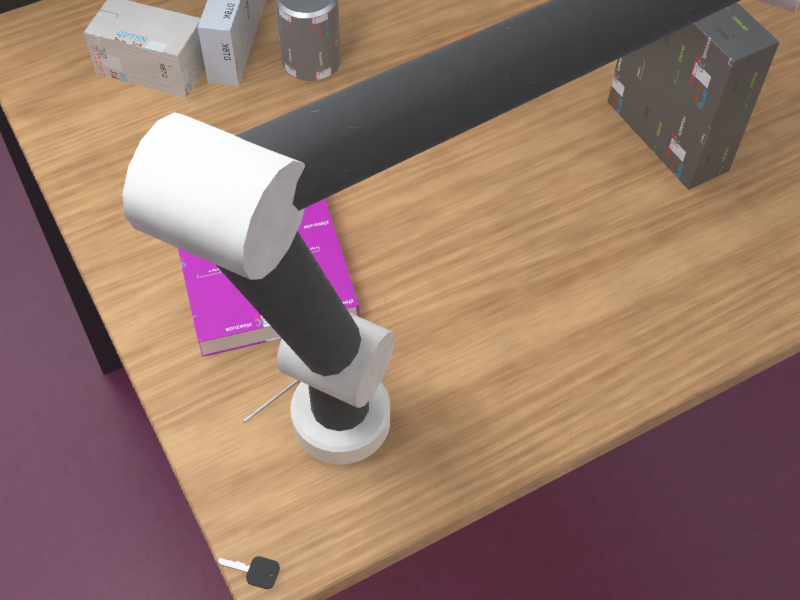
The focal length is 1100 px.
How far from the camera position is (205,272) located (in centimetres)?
117.0

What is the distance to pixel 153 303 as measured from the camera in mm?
1183

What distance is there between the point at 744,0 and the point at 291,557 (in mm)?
954

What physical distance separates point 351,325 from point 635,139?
1.848 ft

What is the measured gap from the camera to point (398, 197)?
4.160 ft

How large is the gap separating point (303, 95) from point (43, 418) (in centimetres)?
104.7

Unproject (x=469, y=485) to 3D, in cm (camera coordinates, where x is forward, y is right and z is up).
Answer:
(106.7, 6.7, -18.0)

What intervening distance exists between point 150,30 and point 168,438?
0.517m

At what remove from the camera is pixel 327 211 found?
121.8 cm

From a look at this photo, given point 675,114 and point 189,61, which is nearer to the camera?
point 675,114

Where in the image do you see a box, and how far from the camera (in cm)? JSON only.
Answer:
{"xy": [146, 46], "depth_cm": 130.3}

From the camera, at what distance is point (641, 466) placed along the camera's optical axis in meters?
2.055

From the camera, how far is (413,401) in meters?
1.118

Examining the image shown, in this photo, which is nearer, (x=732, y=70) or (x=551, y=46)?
(x=551, y=46)

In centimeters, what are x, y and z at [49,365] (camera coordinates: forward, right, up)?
(216.6, -69.0, -12.9)

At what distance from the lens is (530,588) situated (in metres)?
1.922

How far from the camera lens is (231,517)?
104.6 centimetres

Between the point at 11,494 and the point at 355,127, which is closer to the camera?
the point at 355,127
